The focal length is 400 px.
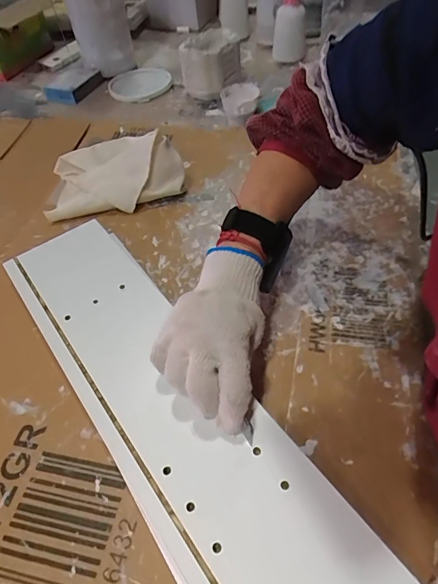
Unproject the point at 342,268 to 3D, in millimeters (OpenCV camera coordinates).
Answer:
(142, -27, 459)

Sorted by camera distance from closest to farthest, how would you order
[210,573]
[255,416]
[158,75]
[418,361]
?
1. [210,573]
2. [255,416]
3. [418,361]
4. [158,75]

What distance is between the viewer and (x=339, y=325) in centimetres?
41.2

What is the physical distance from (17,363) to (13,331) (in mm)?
44

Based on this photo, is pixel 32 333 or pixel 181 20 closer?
pixel 32 333

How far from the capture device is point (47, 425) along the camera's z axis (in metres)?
0.36

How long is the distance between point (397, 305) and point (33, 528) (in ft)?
1.27

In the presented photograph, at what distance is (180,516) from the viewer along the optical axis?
0.29 m

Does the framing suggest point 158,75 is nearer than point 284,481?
No

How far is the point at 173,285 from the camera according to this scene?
46.0 cm

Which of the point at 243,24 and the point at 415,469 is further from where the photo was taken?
the point at 243,24

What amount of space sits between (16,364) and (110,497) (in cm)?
17.5

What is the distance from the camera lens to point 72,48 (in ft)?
2.93

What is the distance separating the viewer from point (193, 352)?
310 mm

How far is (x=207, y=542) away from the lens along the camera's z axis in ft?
0.92

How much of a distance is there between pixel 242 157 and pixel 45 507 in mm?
499

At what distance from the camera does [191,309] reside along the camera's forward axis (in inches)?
12.88

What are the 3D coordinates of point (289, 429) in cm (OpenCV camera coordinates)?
(6.1, 12.0, 35.0)

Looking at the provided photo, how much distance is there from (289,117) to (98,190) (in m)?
0.28

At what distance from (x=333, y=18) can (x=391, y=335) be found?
1.637 feet

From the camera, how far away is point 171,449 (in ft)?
1.05

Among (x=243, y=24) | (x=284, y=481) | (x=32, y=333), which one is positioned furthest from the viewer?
(x=243, y=24)

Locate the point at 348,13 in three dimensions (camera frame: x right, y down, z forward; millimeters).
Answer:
(198, -425, 612)
